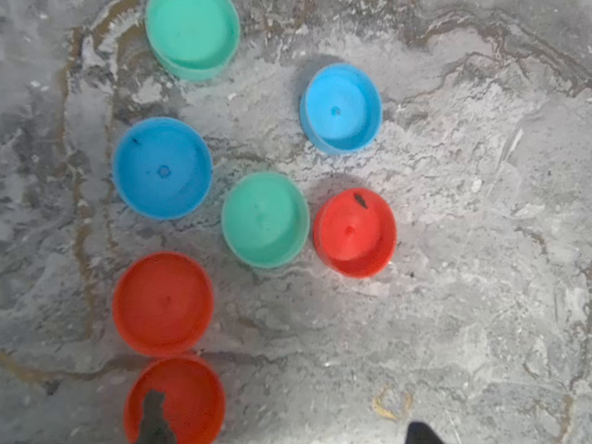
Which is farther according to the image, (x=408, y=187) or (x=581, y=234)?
(x=581, y=234)

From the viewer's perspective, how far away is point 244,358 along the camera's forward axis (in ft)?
0.406

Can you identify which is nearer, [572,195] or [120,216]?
[120,216]

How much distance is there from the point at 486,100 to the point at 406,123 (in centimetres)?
3.6

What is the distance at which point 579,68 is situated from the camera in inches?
6.71

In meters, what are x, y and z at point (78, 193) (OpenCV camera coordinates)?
(-0.060, -0.008, 0.111)

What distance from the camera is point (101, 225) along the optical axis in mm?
113

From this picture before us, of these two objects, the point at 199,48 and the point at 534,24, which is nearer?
the point at 199,48

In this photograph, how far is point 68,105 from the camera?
0.111 metres

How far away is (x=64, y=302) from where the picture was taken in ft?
0.359

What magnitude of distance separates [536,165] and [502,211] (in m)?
0.024

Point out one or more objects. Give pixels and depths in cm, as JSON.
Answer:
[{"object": "loose caps", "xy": [264, 218], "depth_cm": 12.4}]

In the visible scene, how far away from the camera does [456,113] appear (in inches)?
5.94

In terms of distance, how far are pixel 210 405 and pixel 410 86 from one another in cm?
11.7

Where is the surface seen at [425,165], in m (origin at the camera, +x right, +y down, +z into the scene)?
(0.046, -0.019, 0.146)

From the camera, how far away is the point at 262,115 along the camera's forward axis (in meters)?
0.128

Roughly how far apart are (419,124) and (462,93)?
0.022m

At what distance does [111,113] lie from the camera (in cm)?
11.5
